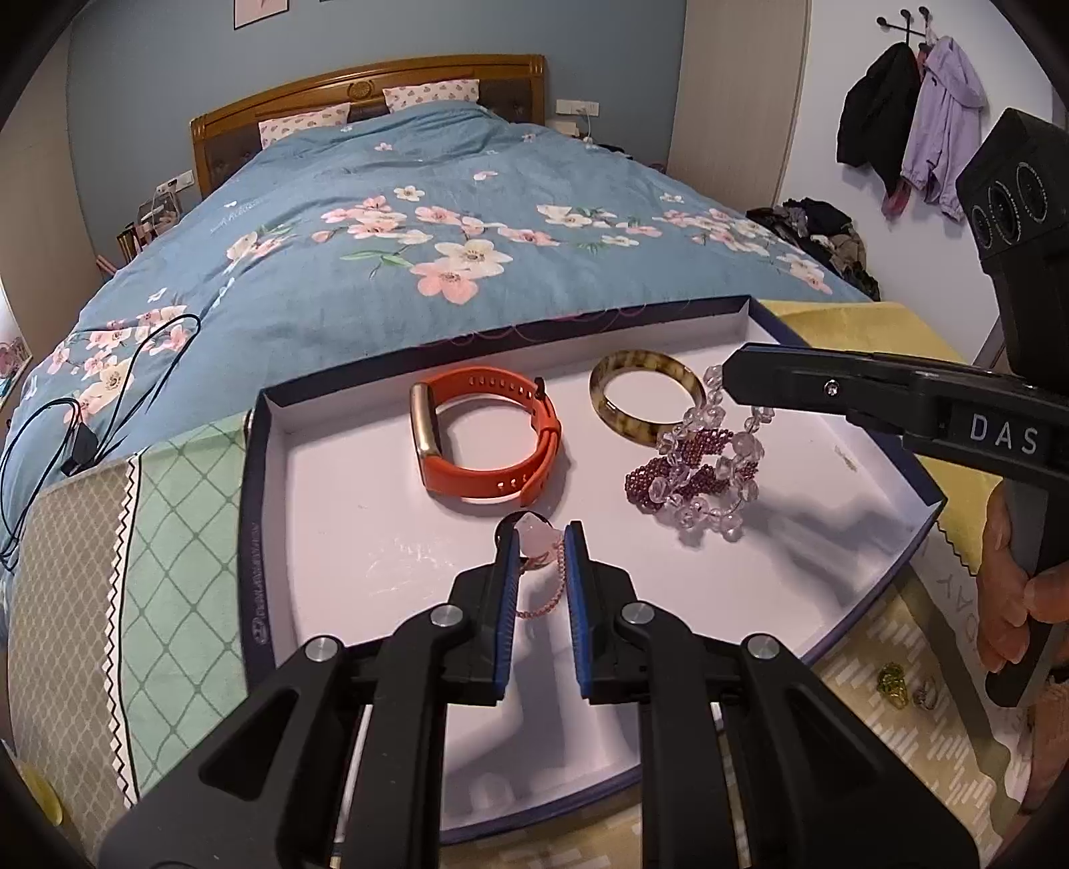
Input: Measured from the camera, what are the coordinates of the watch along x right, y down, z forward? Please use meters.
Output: [-0.036, 0.018, 0.150]
